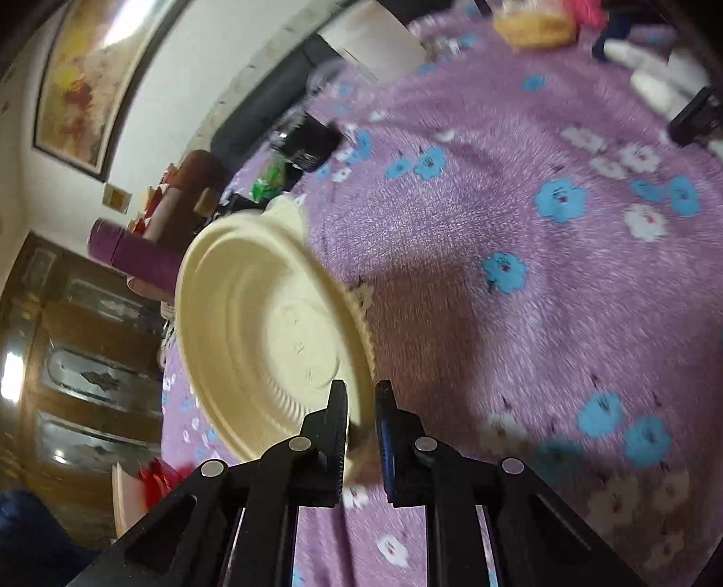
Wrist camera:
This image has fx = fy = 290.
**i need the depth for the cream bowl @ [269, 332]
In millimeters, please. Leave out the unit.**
168

